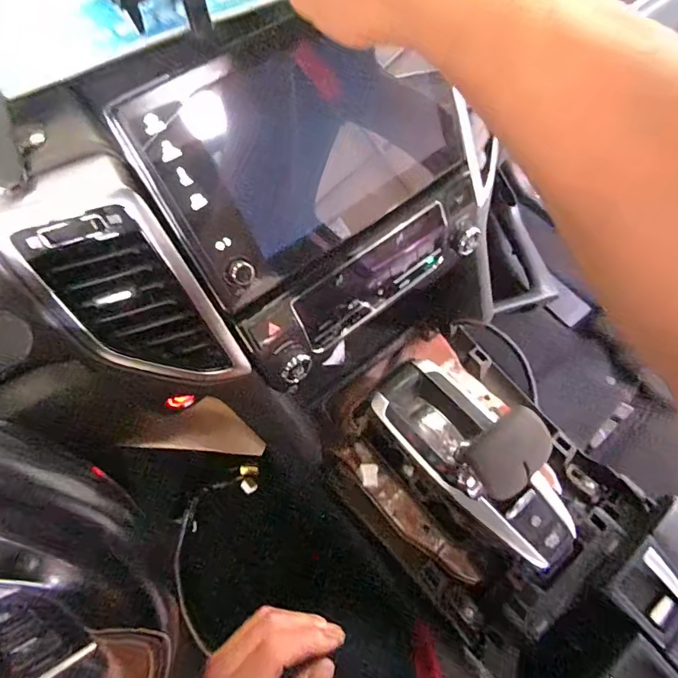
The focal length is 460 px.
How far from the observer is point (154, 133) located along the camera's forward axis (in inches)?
9.95

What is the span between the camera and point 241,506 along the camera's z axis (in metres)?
0.83

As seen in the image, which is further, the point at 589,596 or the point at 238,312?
the point at 589,596

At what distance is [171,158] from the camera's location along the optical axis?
10.32 inches

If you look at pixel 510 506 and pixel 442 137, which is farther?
pixel 510 506

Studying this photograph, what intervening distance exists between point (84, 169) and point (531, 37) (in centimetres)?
24.3

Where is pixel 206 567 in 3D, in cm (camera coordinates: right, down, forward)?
(-23.1, 39.9, 81.1)

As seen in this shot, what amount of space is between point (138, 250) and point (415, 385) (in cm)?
30.2

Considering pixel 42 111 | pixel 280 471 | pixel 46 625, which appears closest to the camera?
pixel 46 625

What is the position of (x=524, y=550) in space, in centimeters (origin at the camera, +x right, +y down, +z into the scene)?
(16.4, 18.6, 40.8)

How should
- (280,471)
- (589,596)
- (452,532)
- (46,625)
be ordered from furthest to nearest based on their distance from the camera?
(280,471), (452,532), (589,596), (46,625)

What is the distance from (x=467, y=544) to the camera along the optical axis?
477 mm

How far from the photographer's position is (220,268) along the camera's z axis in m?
0.30

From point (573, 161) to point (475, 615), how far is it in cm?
43.5

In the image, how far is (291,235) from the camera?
318mm

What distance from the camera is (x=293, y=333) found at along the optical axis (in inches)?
13.62

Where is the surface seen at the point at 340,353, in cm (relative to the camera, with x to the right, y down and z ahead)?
(0.2, 1.5, 52.1)

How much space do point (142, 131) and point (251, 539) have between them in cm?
72.7

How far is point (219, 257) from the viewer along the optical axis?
0.975 ft

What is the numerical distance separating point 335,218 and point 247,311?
0.09 m

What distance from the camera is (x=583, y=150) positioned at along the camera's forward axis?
0.16 m

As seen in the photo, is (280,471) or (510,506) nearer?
(510,506)

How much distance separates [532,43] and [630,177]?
58mm
